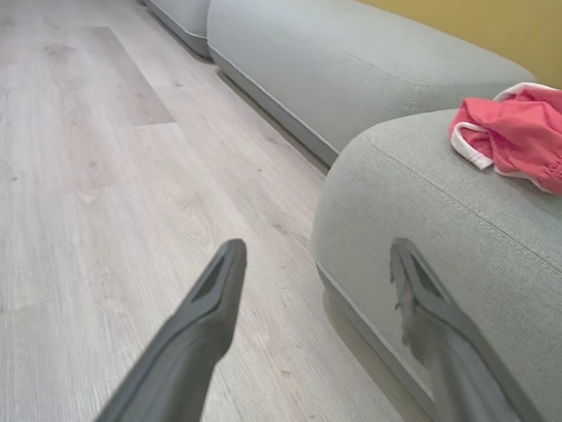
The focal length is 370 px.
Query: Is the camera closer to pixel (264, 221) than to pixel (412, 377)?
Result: no
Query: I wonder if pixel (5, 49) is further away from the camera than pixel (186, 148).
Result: yes
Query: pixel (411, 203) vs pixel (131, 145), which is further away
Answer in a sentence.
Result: Pixel (131, 145) is deeper.
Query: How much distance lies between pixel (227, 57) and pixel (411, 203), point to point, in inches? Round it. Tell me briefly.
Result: Estimated: 49 inches.
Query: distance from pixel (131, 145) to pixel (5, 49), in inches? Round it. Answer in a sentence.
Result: That's roughly 40 inches.
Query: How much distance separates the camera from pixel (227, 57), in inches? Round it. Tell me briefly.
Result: Somewhere near 57 inches.
